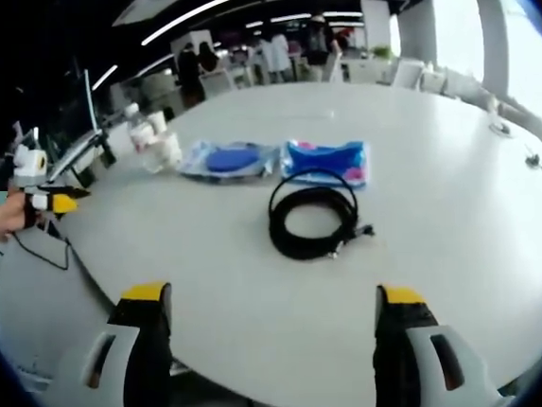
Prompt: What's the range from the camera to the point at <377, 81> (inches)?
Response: approximately 93.4 in

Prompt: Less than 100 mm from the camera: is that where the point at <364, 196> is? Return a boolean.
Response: false

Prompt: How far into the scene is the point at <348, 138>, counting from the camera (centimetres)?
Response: approximately 38.3 cm

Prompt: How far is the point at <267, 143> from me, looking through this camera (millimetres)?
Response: approximately 419 mm

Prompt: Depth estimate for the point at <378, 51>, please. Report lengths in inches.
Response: approximately 88.6 in

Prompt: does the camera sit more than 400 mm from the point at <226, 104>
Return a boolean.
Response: true

